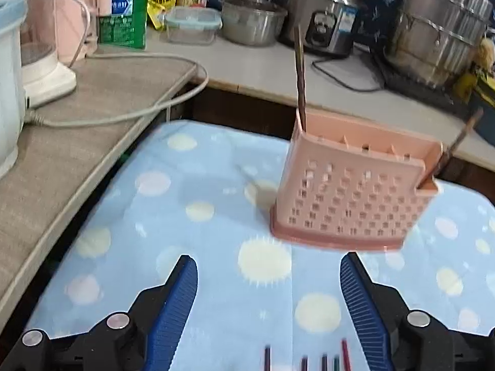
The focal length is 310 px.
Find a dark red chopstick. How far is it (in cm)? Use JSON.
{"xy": [346, 359], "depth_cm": 26.5}
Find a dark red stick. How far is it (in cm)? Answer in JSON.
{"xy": [304, 364], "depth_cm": 25.9}
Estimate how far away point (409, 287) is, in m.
0.347
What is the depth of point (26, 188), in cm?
26.6
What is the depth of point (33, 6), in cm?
39.2
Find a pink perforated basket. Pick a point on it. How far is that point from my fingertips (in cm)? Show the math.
Where the fingertips would meet: at (266, 258), depth: about 13.1 cm
Pink perforated basket: at (349, 192), depth: about 32.3 cm
Ahead = object depth - fingertip depth = 32.3 - 13.1 = 19.2 cm
Right of the fingertips: about 8.7 cm
Down from the fingertips: about -1.8 cm
Distance = sqrt(ahead^2 + right^2 + down^2) = sqrt(19.2^2 + 8.7^2 + (-1.8)^2) = 21.2 cm
